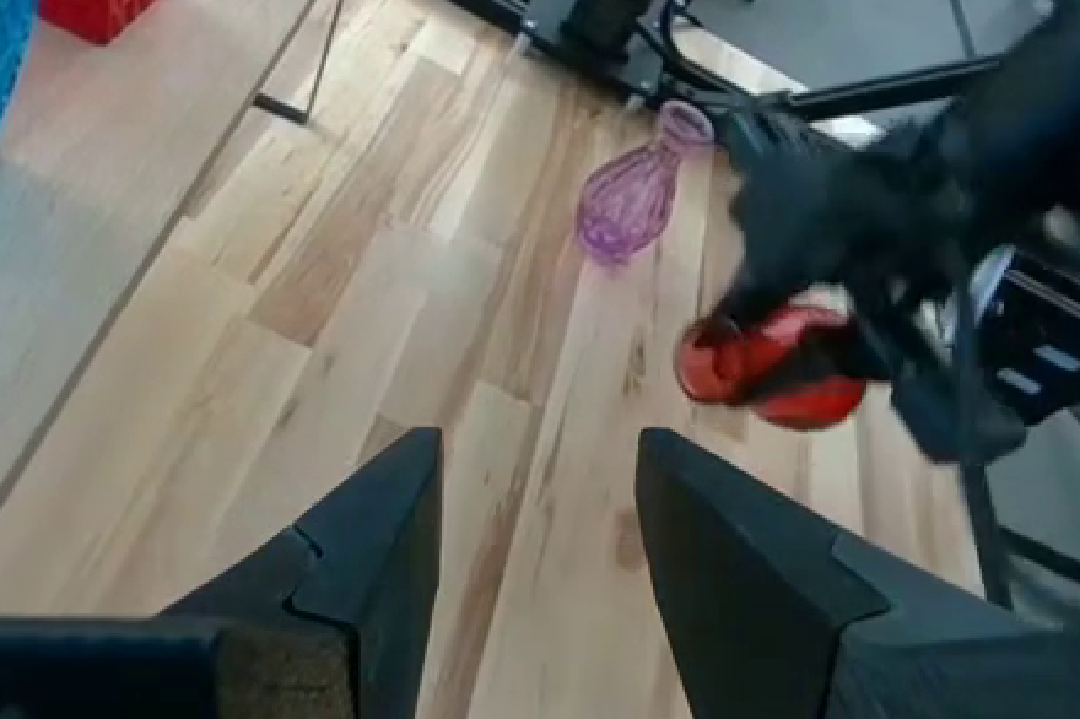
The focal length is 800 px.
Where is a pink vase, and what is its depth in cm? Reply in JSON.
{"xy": [629, 192], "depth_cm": 51.6}
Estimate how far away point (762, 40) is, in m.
2.902
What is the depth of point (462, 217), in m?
0.524
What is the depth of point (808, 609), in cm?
6.3
